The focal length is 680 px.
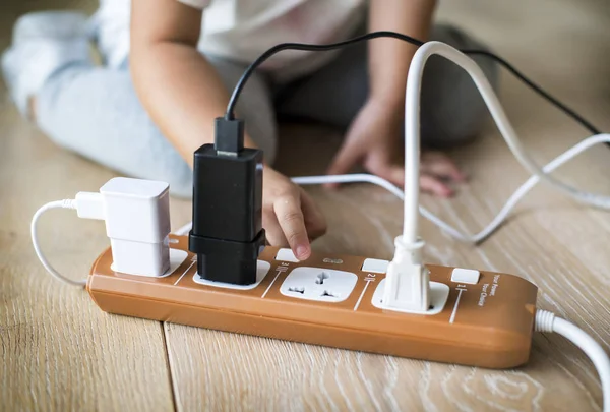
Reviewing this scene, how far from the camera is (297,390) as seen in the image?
17.5 inches

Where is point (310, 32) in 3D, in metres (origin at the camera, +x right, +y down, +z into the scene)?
(0.01, -0.22, 0.85)

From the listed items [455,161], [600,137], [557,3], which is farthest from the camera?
[557,3]

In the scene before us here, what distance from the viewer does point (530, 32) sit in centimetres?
129

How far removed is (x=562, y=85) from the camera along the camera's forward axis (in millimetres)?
1032

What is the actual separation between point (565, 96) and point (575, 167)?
26 cm

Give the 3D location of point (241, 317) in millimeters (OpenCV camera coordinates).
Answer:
(-44, 77, 472)

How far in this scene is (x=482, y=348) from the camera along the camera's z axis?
0.43 metres

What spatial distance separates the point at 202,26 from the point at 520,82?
1.66 feet

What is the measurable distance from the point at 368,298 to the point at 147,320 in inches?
6.7

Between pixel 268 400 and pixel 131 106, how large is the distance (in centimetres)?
46

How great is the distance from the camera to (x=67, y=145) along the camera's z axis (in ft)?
2.73

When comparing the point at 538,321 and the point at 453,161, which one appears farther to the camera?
the point at 453,161

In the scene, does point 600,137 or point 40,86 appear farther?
point 40,86

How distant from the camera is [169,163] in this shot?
2.43 ft

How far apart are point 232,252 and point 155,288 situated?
66 millimetres

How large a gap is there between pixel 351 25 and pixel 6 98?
525 mm

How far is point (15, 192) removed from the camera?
28.7 inches

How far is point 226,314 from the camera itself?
18.7 inches

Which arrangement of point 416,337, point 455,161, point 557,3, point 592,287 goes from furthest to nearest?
1. point 557,3
2. point 455,161
3. point 592,287
4. point 416,337

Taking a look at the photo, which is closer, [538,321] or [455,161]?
[538,321]

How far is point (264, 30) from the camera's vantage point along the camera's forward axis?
0.85 metres

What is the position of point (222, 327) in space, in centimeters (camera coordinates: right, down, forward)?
(-6, 9, 49)
